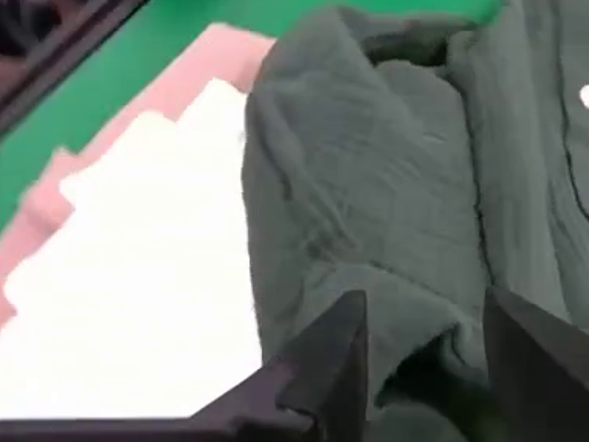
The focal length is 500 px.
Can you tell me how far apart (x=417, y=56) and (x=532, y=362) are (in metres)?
0.21

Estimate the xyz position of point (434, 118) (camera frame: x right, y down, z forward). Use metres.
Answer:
(0.061, -0.044, 0.211)

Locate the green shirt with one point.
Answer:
(420, 329)

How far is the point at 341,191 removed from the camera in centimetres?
17.3

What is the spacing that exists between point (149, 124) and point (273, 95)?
2.00 inches

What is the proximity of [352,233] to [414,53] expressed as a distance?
12.7cm

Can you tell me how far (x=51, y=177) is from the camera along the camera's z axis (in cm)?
25.3

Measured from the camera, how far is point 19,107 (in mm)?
286

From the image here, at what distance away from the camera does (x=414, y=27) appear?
9.79 inches

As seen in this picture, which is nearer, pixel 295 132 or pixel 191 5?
pixel 295 132

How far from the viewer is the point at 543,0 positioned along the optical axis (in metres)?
0.26

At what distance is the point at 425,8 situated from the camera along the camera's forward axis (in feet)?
0.99

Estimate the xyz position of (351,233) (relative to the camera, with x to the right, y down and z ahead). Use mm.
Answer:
(19, 4, 166)

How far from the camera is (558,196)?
21.4 centimetres

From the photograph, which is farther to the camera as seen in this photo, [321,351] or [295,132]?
[295,132]

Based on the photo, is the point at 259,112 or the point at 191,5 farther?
the point at 191,5

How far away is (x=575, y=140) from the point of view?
233 mm

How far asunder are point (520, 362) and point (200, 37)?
0.817 ft
